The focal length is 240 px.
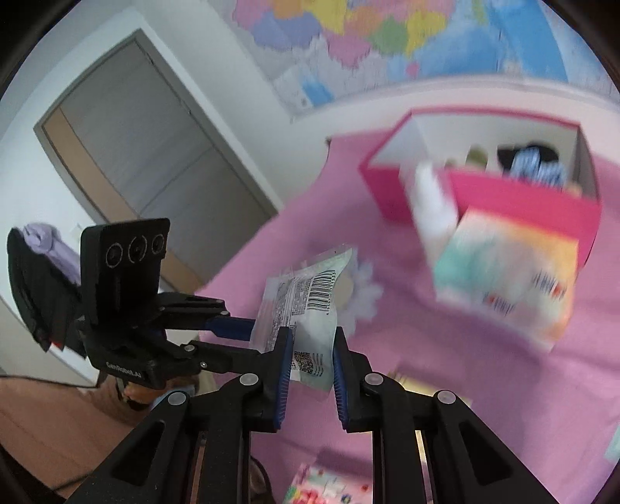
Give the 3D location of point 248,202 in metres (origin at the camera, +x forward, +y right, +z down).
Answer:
(1.422, -0.395, -0.442)

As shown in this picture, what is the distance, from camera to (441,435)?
1.95 inches

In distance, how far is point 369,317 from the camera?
0.797 ft

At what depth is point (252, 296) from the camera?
0.375m

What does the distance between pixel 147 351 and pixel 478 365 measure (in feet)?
0.774

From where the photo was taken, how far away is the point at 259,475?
16.9 cm

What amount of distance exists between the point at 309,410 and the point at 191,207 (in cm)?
136.6

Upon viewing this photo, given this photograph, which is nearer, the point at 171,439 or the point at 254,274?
the point at 171,439

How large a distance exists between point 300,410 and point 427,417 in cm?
18.1

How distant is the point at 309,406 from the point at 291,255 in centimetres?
24.8

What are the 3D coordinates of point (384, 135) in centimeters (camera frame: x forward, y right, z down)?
(43.7, 15.8, -29.6)

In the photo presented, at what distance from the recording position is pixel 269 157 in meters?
1.112

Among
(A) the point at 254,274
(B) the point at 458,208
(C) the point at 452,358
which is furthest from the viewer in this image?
(A) the point at 254,274

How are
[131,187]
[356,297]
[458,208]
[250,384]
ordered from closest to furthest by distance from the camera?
[250,384], [458,208], [356,297], [131,187]

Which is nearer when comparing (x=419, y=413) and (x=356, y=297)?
(x=419, y=413)

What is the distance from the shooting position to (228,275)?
461 mm

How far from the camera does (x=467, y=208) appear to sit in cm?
19.3

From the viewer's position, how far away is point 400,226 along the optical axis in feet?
1.001

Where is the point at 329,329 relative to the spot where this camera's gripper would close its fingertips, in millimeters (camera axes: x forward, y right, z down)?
(-22, 7, -11)

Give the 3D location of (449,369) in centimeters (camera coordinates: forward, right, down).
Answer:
(16.4, 11.5, 8.0)

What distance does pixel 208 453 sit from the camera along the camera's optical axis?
39mm

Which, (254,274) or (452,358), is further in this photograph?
(254,274)

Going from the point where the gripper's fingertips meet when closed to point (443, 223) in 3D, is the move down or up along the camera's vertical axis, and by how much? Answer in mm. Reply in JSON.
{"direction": "up", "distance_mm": 80}

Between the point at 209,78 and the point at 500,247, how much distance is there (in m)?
1.325

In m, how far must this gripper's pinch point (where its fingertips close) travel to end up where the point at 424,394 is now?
0.117

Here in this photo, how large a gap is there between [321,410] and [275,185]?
136.6 centimetres

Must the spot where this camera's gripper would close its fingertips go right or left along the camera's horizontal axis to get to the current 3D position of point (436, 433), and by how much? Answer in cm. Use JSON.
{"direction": "right", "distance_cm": 3.8}
